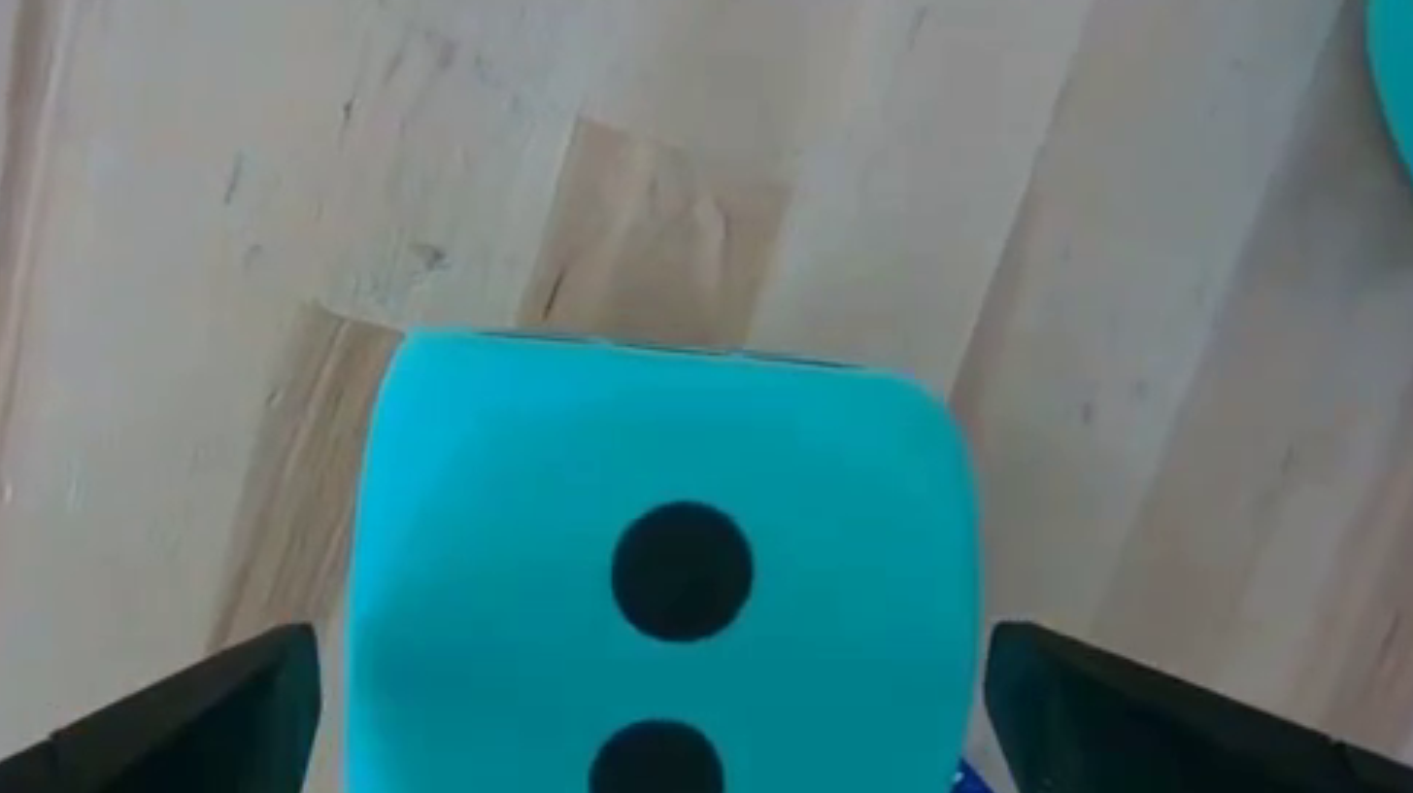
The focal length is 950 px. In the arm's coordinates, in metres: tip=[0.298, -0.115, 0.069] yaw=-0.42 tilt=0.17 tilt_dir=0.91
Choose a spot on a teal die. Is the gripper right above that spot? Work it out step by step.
Teal die: at (654, 674)
Spot straight below the gripper: (657, 649)
Offset right in the picture ≈ -0.001 m
Offset up in the picture ≈ -0.004 m
Picture right, in the arm's axes = (cos(yaw), sin(yaw)) = (cos(-0.42), sin(-0.42)) = (0.913, -0.408)
Picture up, in the arm's axes = (-sin(yaw), cos(yaw)) = (0.408, 0.913)
Move = offset right · picture right + offset up · picture up = -0.001 · (0.913, -0.408) + (-0.004) · (0.408, 0.913) = (-0.003, -0.003) m
Goal = tip + move = (0.298, -0.115) + (-0.003, -0.003) = (0.295, -0.118) m
Distance to move = √((-0.003)² + (-0.003)²) = 0.004 m
Lined up (within 0.02 m)? 0.004 < 0.02, so yes
